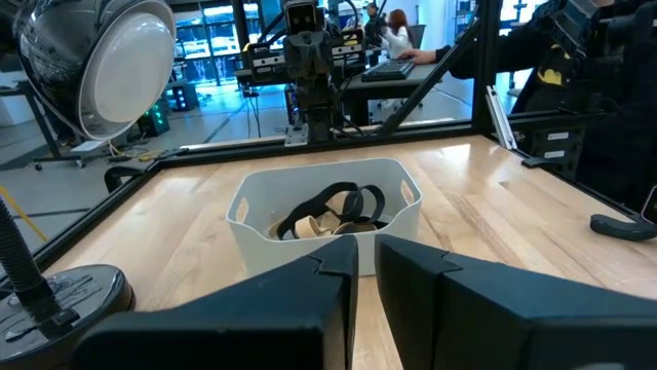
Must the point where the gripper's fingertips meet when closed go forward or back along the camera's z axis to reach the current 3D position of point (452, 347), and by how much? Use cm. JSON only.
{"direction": "back", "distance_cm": 5.9}

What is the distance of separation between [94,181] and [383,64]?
315.5 centimetres

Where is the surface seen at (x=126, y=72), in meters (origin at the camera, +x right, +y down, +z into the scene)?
(-0.161, -0.091, 0.260)

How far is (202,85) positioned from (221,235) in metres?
4.36

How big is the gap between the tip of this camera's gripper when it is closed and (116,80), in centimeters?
25.0

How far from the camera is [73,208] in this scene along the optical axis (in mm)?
2705

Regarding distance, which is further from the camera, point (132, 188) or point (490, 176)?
point (132, 188)

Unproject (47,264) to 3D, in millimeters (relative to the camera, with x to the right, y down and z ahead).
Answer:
(-363, 98, 422)

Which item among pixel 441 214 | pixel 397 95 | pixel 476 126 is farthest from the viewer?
pixel 397 95

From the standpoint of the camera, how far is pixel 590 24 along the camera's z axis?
2.013ft

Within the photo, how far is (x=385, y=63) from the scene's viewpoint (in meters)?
1.42

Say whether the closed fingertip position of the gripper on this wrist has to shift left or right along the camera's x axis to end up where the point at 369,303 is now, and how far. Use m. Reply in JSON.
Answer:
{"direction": "right", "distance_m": 0.025}

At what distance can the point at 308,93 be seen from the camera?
684mm

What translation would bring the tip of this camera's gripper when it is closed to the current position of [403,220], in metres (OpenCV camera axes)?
(0.064, 0.014, 0.229)

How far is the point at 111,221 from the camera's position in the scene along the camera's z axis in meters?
0.53

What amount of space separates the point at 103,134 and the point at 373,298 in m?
0.28

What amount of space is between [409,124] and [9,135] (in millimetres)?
5317

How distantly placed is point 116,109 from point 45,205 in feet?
11.18

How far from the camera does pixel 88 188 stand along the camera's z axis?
10.053ft

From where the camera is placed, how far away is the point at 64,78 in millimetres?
236

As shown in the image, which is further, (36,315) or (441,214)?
(441,214)

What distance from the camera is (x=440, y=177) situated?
55.2 centimetres

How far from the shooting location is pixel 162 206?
0.56m

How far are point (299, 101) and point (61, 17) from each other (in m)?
0.48

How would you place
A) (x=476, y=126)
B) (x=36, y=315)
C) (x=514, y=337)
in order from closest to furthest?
(x=514, y=337) < (x=36, y=315) < (x=476, y=126)

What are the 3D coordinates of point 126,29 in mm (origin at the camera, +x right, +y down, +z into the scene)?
(-153, -119, 246)

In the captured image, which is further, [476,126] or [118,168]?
[476,126]
